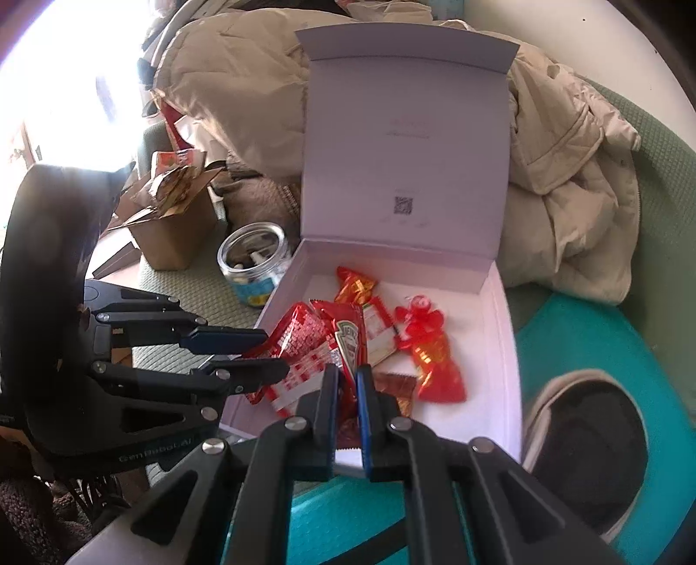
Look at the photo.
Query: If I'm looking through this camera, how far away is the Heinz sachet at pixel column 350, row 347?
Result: 121 mm.
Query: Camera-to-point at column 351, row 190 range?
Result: 266 mm.
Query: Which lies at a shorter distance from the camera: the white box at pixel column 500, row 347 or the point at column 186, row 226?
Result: The white box at pixel column 500, row 347.
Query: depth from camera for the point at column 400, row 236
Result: 274 mm.
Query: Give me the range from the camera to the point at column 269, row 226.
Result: 287 mm.
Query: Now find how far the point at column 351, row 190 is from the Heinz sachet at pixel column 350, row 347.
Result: 201 mm.
